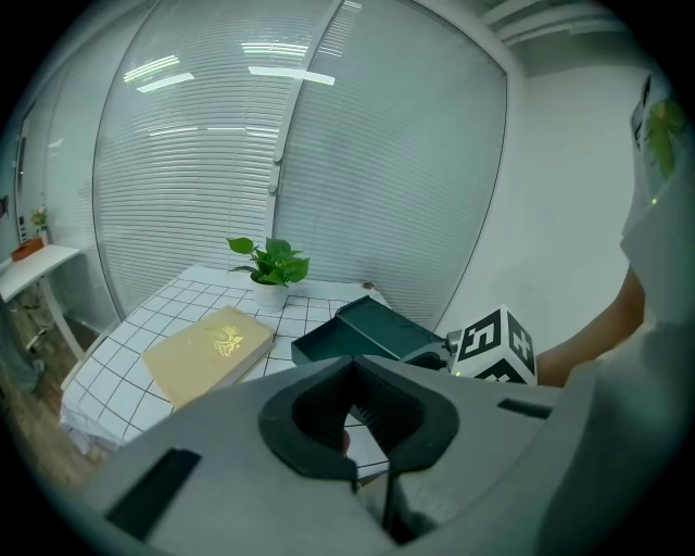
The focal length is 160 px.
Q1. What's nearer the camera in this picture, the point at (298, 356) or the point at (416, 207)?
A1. point at (298, 356)

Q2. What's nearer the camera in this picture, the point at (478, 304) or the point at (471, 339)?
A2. point at (471, 339)

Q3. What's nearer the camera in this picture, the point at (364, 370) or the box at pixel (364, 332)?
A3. point at (364, 370)

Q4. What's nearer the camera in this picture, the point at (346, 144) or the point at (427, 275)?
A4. point at (346, 144)

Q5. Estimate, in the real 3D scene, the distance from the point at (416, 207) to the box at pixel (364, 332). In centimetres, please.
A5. 61.0

